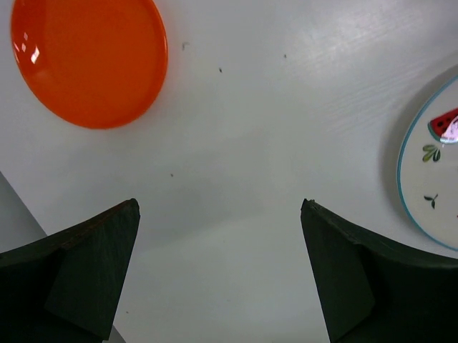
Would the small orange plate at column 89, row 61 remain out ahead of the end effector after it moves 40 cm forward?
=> No.
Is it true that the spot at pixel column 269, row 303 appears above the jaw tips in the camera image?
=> No.
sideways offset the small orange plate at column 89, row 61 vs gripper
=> Left 0.131 m.
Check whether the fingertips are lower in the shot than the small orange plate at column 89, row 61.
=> Yes.
